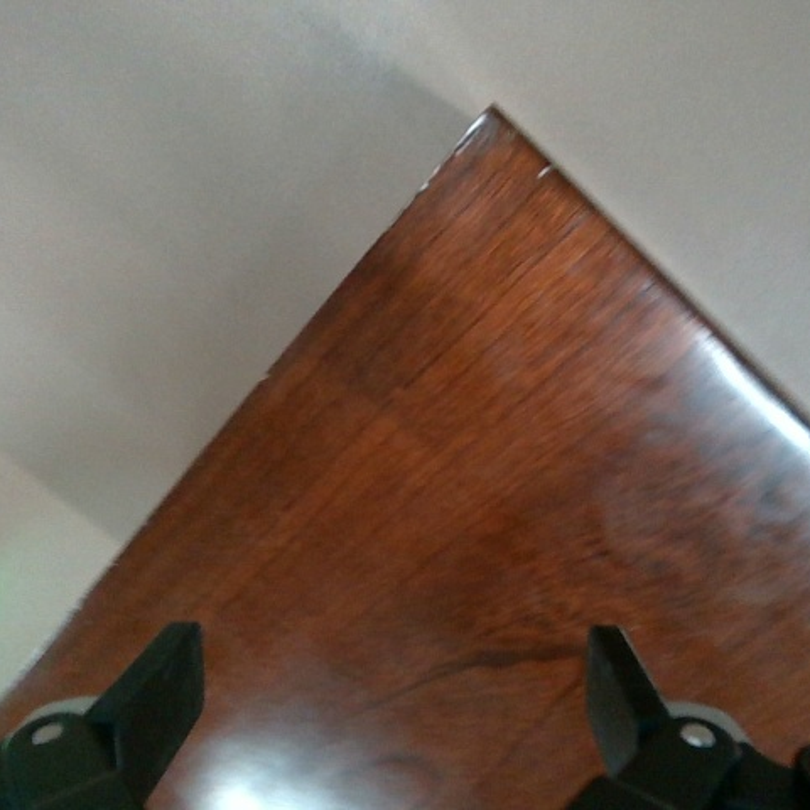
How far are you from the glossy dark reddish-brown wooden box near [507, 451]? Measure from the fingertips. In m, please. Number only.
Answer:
0.085
